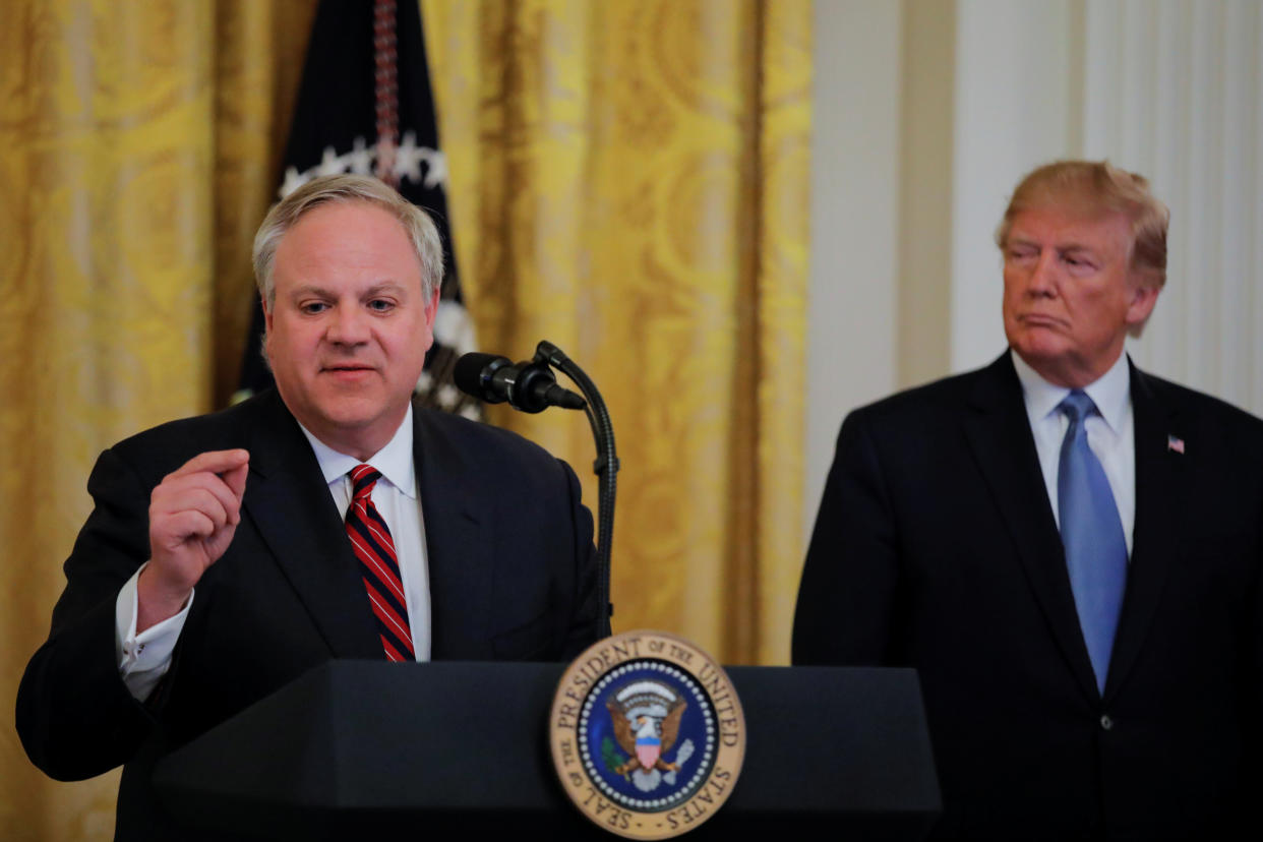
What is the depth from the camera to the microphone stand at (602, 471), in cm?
444.1
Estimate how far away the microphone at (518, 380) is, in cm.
450.1
